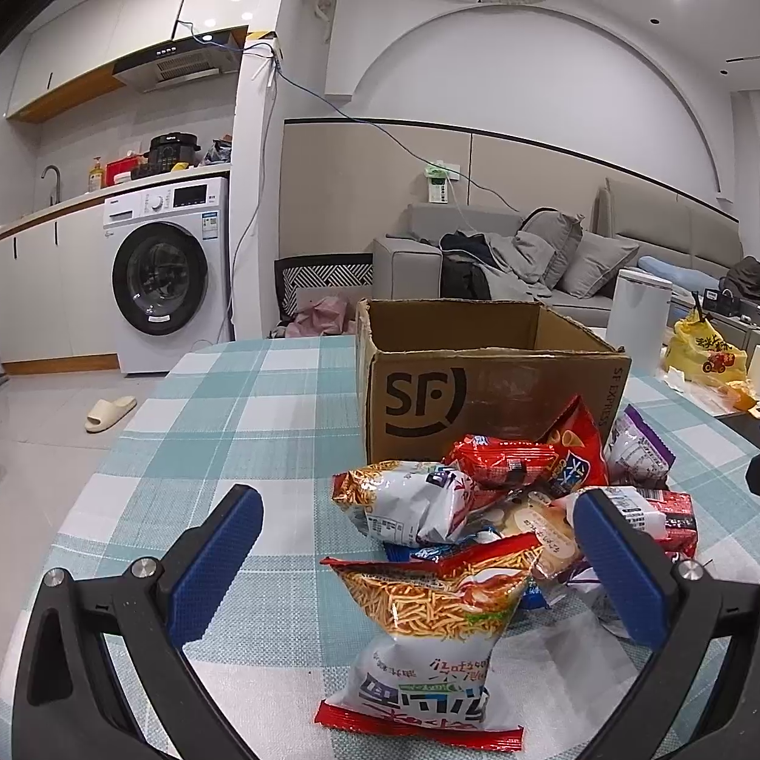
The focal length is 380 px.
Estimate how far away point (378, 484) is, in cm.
23.5
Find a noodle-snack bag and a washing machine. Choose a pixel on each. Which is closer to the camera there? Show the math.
Noodle-snack bag: at (405, 502), depth: about 22.8 cm
Washing machine: at (162, 234), depth: about 138.6 cm
Comparison: 22.8 < 138.6
Closer to the camera: noodle-snack bag
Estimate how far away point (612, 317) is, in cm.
97.0
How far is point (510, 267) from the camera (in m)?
1.93
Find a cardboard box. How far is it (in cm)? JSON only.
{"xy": [443, 368], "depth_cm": 29.1}
